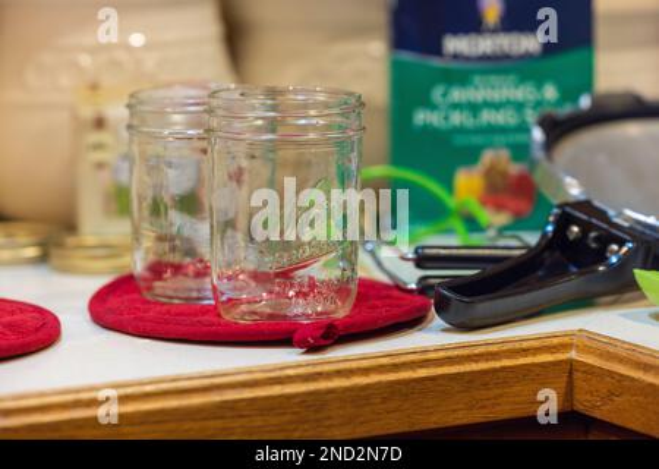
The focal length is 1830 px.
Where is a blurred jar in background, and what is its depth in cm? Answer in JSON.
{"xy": [170, 192], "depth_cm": 115.7}
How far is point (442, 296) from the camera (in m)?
1.051
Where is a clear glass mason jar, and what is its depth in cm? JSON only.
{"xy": [283, 202], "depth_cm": 107.7}
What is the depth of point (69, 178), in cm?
134.6
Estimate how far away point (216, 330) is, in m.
1.035
